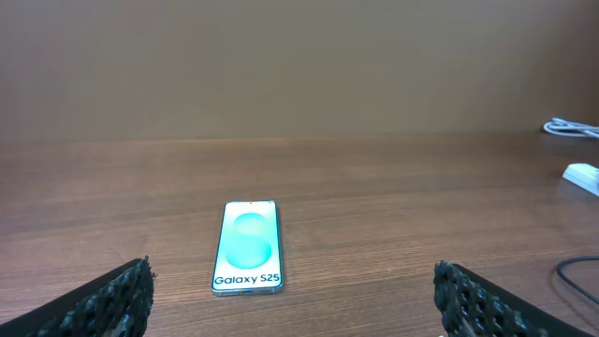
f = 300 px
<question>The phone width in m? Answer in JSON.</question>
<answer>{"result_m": 0.069}</answer>
